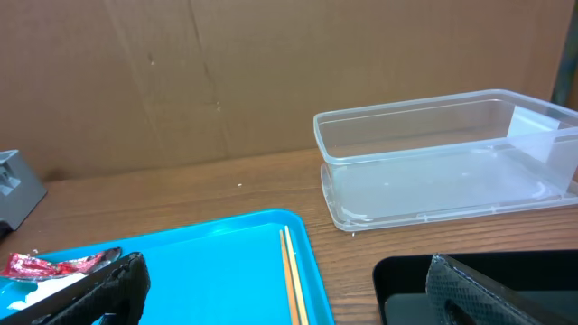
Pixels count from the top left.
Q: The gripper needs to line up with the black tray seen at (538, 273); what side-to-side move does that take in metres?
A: 0.222 m to the right
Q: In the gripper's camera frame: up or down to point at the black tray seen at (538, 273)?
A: down
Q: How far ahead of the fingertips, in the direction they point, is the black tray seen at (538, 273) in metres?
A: 0.122 m
